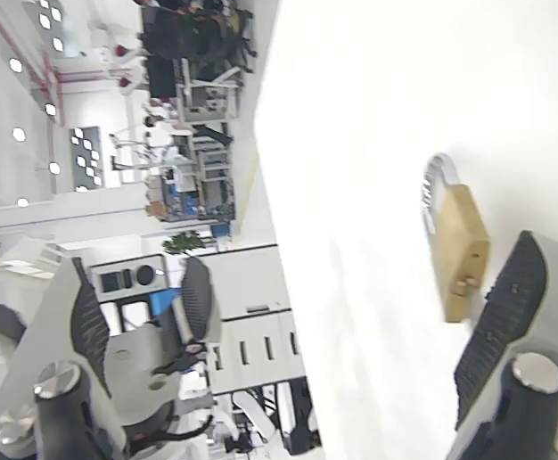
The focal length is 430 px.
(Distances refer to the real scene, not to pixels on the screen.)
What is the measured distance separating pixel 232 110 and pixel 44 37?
2864 mm

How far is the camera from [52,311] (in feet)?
0.33

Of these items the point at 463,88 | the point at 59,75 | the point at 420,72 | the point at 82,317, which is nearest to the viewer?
the point at 82,317

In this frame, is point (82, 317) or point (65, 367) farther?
point (82, 317)

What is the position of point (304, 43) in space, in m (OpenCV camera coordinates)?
(0.023, -0.159, 0.361)

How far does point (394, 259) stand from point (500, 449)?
0.648 ft

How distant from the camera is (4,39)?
497.6cm

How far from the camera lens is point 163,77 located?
177.59 inches

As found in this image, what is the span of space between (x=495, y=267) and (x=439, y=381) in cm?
8.8

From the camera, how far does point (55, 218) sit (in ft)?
14.99

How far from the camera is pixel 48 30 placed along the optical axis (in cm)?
540.1

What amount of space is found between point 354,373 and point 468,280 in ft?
0.80

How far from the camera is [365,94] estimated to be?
0.26 meters

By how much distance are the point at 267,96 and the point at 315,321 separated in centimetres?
28.3

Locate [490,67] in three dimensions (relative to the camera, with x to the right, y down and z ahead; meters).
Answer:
(0.076, -0.058, 0.153)

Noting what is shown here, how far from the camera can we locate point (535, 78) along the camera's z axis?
0.440 ft

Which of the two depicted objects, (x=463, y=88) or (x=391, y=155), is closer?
(x=463, y=88)

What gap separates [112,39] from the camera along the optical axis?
5.59 meters

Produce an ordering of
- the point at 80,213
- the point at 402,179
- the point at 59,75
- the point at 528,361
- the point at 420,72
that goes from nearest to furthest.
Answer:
the point at 528,361 → the point at 420,72 → the point at 402,179 → the point at 80,213 → the point at 59,75

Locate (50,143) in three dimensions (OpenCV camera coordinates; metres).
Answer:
(-3.081, -1.202, 5.662)

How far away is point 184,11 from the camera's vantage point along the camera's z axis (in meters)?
4.16

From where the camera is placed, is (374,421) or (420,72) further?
(374,421)

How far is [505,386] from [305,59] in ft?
1.13
